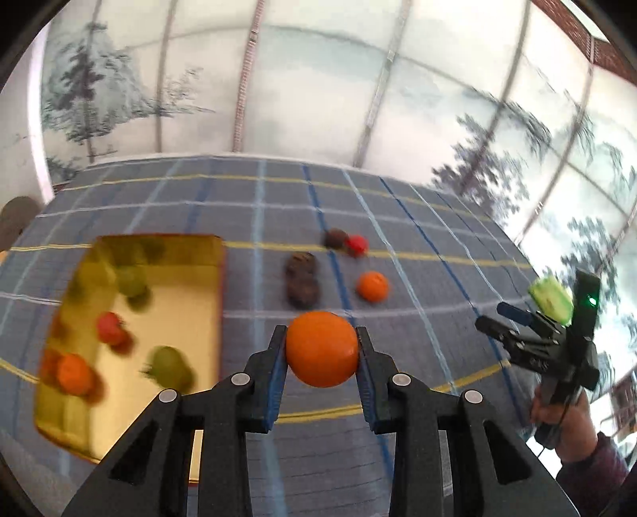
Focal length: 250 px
If the picture were mirrored top-to-bottom, would the orange at (321, 343) then sit nearer the top edge than the small red tomato at (357, 245)?
[1] yes
[2] no
=> [1]
If I crop a thin strip at a time from the right side, which of the orange at (321, 343) or the green fruit at (131, 280) stays in the picture longer?
[1] the green fruit
[2] the orange
=> [1]
Does nudging the green fruit at (131, 280) toward the left edge of the picture mean closing in on the orange at (321, 343) sideways?
[1] yes
[2] no
=> [2]
